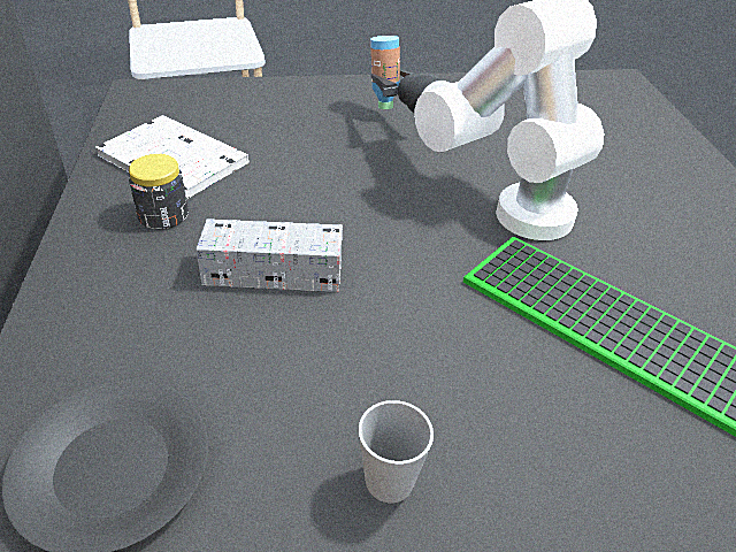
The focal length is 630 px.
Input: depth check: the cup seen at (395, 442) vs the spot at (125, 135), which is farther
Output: The spot at (125, 135).
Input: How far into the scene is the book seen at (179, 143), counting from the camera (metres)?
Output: 1.144 m.
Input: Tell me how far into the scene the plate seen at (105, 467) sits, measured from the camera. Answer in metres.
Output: 0.664 m.
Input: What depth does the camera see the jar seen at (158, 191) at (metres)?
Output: 0.928 m.
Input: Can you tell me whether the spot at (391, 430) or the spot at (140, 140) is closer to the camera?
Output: The spot at (391, 430).
